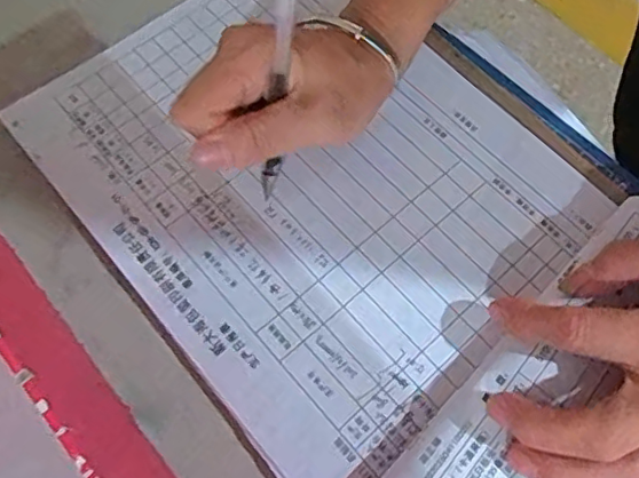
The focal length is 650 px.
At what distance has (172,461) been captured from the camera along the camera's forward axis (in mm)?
311

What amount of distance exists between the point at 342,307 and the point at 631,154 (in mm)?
474

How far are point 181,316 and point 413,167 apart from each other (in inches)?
5.56

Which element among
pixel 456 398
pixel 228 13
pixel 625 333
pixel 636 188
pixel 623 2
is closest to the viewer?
pixel 625 333

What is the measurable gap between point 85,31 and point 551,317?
322 millimetres

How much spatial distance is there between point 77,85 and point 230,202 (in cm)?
12.3

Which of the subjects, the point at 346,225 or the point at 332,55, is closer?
the point at 332,55

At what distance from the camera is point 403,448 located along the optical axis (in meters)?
0.295

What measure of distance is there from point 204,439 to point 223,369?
0.104 ft

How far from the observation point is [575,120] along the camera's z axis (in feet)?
1.172

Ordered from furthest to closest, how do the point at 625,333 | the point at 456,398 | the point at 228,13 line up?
the point at 228,13, the point at 456,398, the point at 625,333

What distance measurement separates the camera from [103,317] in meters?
0.347

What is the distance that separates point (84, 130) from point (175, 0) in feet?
0.339

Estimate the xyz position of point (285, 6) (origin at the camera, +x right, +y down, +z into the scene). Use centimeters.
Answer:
(-1.4, -10.3, 28.5)

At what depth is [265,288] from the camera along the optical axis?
13.18 inches

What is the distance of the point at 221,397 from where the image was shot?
31.9 cm

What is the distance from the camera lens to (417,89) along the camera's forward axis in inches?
14.34

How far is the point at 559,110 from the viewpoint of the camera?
1.184 feet

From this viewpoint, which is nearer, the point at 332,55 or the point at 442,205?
the point at 332,55

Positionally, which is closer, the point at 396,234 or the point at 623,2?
the point at 396,234

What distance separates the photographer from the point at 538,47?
1242 millimetres

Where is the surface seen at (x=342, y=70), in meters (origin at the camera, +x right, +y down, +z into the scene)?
(0.012, -0.081, 0.310)

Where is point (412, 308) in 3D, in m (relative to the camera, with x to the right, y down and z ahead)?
(0.047, 0.034, 0.321)
